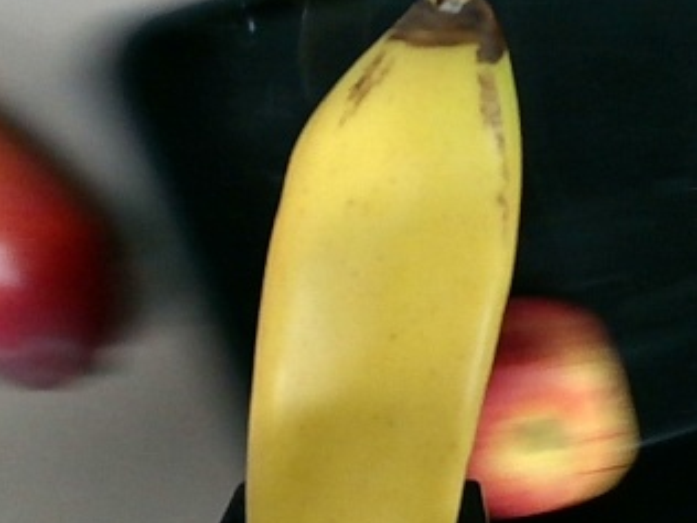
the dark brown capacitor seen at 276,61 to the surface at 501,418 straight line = not in view
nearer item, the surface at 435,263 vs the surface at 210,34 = the surface at 435,263
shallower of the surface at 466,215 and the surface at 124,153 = the surface at 466,215
